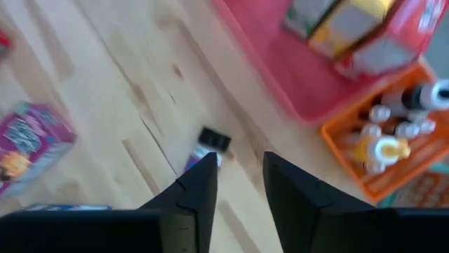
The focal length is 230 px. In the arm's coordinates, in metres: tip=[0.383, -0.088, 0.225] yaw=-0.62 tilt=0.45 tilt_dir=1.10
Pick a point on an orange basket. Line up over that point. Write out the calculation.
Orange basket: at (429, 146)
Spot straight below the gripper: (241, 151)
Offset right in the image ≈ 0.245 m
Offset up in the image ≈ 0.009 m
Image right, in the arm's axes = (cos(yaw), sin(yaw)) = (cos(-0.62), sin(-0.62)) = (0.814, -0.581)
Image up, in the arm's axes = (-sin(yaw), cos(yaw)) = (0.581, 0.814)
Move = offset right × image right + offset up × image up = 0.245 × (0.814, -0.581) + 0.009 × (0.581, 0.814) = (0.205, -0.135) m
Target = tip + move = (0.383, -0.088) + (0.205, -0.135) = (0.588, -0.223) m
Distance to move = √(0.205² + (-0.135)²) = 0.245 m
Lined up before moving (within 0.02 m)? 0.245 ≥ 0.02, so no
